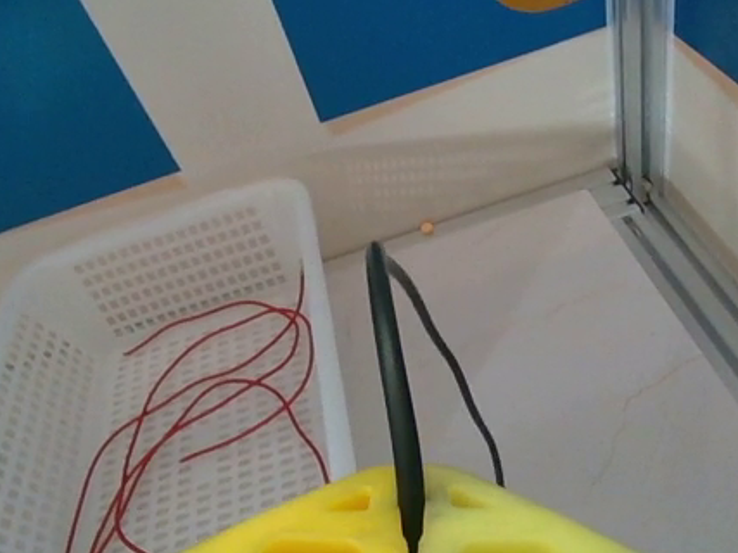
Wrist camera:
> How much distance separates the camera from pixel (659, 296)? Tell me briefly.
Looks like 50.5 centimetres.
> From where this photo was taken, how far away is pixel (114, 45)? Answer in a sentence.
The camera is 49.5 centimetres from pixel (114, 45).
> what's the real distance pixel (498, 330) to pixel (182, 92)
Tell me briefly.
~30.7 centimetres
> Where along the depth axis is pixel (182, 92), counting from the camera? Tell me briefly.
Looks like 52.8 centimetres.
> Depth reading at pixel (707, 201)? Answer in a sentence.
That's 55.2 centimetres.
> how much further is pixel (498, 330) than pixel (678, 464) from the cam
Answer in a sentence.
Pixel (498, 330) is 11.1 centimetres farther back.
> Is distance camera to pixel (265, 26) smaller than 20 centimetres? (yes/no)
No
